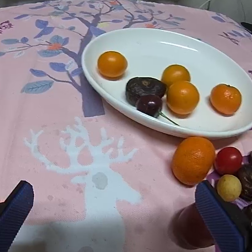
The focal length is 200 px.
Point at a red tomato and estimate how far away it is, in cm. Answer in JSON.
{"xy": [228, 160], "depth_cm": 16.7}
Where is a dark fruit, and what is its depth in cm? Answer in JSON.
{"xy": [145, 88], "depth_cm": 21.3}
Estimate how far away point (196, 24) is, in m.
0.491
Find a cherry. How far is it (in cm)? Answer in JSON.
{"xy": [149, 105], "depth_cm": 18.8}
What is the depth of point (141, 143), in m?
0.195
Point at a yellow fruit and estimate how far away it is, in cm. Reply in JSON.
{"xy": [229, 187], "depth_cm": 15.2}
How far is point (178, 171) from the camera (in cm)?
16.1
